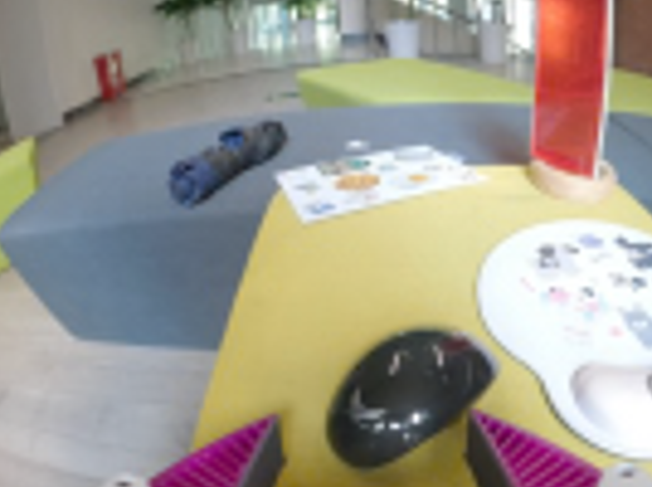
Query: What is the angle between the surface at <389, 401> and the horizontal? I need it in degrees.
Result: 14
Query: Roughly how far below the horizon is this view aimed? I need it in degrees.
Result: 32
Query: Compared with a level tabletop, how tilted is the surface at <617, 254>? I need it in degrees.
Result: 1
